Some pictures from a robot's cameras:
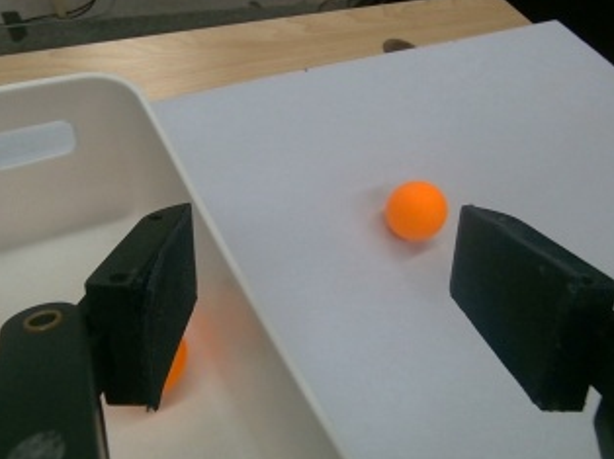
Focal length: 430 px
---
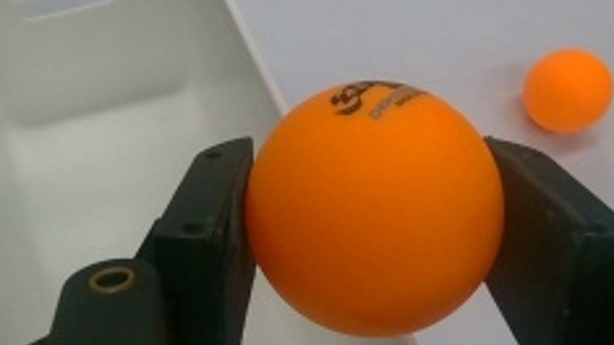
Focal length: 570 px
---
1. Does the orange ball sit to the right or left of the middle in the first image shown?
right
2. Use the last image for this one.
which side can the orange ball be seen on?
right
